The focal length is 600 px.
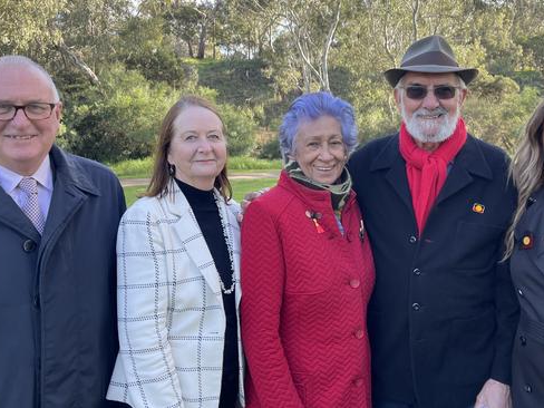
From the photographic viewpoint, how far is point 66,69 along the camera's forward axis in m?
32.3

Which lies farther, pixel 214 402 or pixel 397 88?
pixel 397 88

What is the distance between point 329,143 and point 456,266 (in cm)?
84

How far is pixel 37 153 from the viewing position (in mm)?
2544

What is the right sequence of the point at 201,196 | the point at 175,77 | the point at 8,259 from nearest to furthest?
the point at 8,259 → the point at 201,196 → the point at 175,77

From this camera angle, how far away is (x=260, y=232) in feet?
8.64

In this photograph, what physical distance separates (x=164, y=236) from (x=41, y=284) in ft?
1.67

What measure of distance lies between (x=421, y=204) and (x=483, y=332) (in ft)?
2.23

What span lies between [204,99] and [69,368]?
4.39 ft

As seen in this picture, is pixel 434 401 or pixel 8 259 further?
pixel 434 401

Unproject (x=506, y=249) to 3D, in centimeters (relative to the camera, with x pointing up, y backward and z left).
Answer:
(-21, -281, -111)

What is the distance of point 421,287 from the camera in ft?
9.22

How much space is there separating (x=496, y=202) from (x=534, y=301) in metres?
0.54

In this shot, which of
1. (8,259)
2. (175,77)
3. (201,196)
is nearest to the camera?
(8,259)

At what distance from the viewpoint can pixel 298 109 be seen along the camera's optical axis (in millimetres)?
2773

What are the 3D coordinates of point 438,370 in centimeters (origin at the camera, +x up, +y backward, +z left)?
(-80, -287, -80)

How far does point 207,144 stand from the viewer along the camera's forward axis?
2.71 meters

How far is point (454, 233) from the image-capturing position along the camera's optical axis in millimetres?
2825

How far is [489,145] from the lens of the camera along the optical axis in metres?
3.07

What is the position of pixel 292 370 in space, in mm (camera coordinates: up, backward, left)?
(-746, -2690, -93)

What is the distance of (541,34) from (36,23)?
33973mm

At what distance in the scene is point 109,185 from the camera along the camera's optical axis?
2.84m

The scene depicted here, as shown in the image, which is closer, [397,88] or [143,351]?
[143,351]
